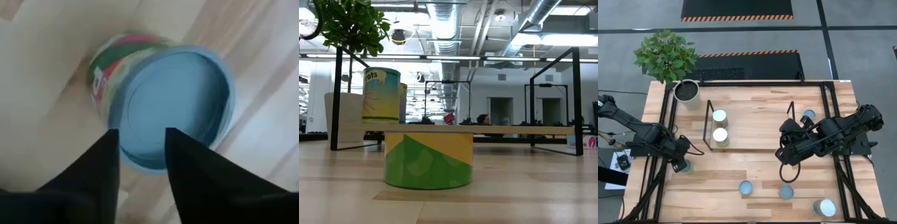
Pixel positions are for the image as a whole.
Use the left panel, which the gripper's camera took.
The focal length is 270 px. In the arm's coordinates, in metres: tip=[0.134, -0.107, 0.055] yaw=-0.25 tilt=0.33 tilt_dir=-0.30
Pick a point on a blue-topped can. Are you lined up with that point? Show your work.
Blue-topped can: pixel (168, 104)
Spot straight below the gripper: (131, 126)
Error right in the picture ≈ 0.019 m
Error up in the picture ≈ 0.009 m
Picture right, in the arm's axes = (cos(yaw), sin(yaw)) = (cos(-0.25), sin(-0.25)) = (0.969, -0.247)
Picture up, in the arm's axes = (-sin(yaw), cos(yaw)) = (0.247, 0.969)
Move = error right × picture right + error up × picture up = 0.019 × (0.969, -0.247) + 0.009 × (0.247, 0.969) = (0.021, 0.004) m
Target = tip + move = (0.134, -0.107) + (0.021, 0.004) = (0.155, -0.103) m
Length of the move = √(0.021² + 0.004²) = 0.021 m
Lined up (within 0.02 m)? 0.021 ≥ 0.02, so no
